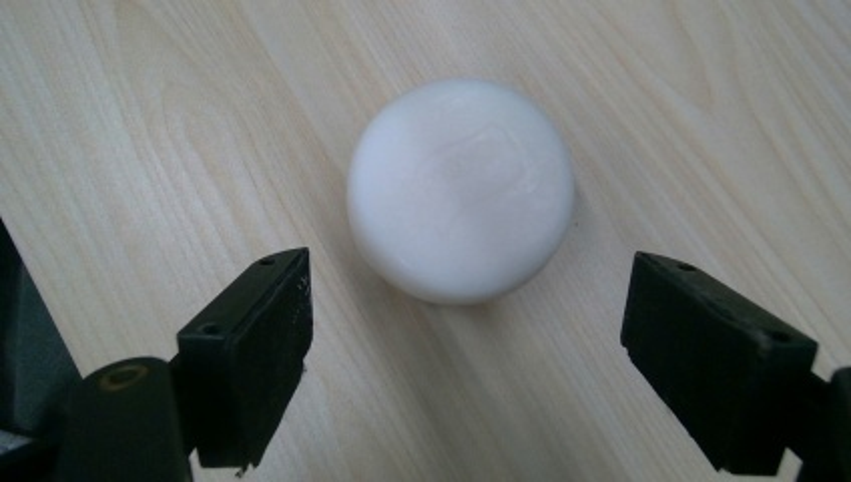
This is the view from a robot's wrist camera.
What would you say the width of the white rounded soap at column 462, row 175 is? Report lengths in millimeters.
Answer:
~62 mm.
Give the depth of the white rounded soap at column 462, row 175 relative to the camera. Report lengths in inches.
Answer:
~4.7 in.
